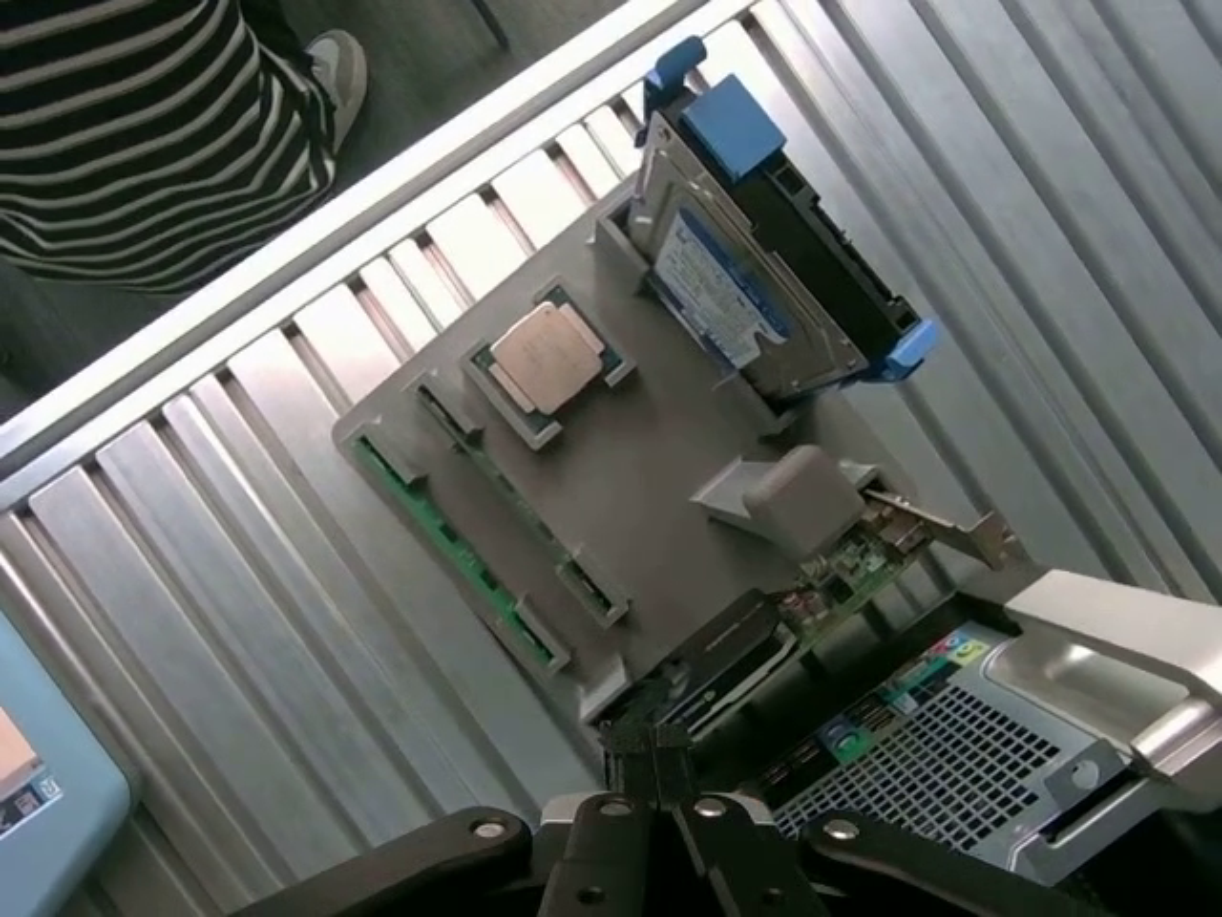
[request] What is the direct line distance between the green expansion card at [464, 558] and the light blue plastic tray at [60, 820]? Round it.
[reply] about 22 centimeters
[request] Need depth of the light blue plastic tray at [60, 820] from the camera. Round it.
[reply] about 34 centimeters
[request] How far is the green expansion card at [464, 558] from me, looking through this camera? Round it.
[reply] about 35 centimeters
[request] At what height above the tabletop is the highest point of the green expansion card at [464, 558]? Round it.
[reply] about 3 centimeters
